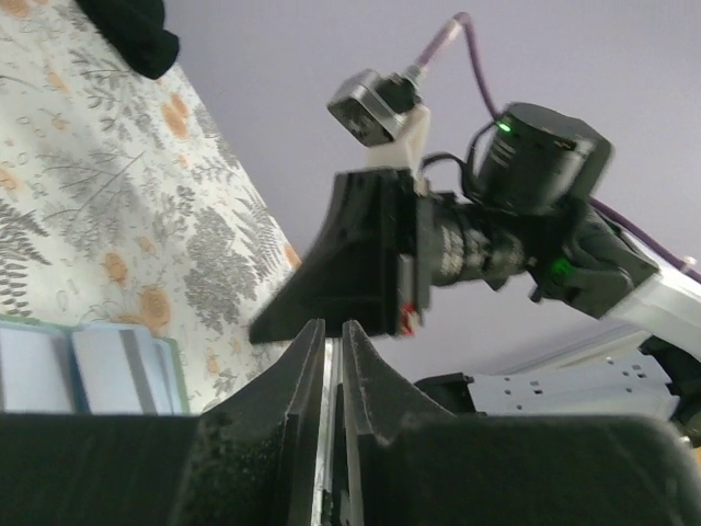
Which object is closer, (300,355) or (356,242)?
(300,355)

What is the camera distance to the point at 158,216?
1.254ft

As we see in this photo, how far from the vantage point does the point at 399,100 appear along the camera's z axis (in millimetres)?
282

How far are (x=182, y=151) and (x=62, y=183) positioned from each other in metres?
0.191

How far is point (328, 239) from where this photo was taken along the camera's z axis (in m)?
0.288

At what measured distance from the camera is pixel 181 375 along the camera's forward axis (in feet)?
1.041

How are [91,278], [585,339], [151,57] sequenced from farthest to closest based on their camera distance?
[585,339], [151,57], [91,278]

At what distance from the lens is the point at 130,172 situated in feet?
1.217

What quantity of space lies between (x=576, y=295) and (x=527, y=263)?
39 mm

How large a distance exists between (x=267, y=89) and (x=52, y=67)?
0.320 m

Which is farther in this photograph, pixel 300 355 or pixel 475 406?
pixel 475 406

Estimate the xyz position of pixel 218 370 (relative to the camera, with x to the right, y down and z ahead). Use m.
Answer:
(-0.104, 0.085, 0.368)

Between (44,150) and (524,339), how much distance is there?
764mm

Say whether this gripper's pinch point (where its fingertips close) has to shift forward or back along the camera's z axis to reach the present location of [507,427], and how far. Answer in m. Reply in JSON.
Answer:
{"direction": "back", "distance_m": 0.115}

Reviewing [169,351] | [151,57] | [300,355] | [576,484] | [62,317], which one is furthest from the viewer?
[151,57]

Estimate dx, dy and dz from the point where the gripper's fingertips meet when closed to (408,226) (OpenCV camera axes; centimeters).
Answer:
(4.0, -4.3, 14.2)

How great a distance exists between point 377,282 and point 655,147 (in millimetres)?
572

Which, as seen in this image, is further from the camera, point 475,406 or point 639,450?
point 475,406

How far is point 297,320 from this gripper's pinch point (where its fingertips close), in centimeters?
13.4

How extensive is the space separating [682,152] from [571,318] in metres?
0.306

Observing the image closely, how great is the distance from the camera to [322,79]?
622mm

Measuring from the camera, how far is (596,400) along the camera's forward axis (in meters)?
0.456

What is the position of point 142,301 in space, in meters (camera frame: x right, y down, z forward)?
(-0.142, 0.027, 0.317)

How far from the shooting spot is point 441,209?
12.01 inches

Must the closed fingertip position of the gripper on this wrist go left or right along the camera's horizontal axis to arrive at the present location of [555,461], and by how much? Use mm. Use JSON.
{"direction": "right", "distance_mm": 19}

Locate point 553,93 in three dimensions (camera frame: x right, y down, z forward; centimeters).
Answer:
(26.6, -22.1, 62.1)

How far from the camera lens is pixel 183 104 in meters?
0.530
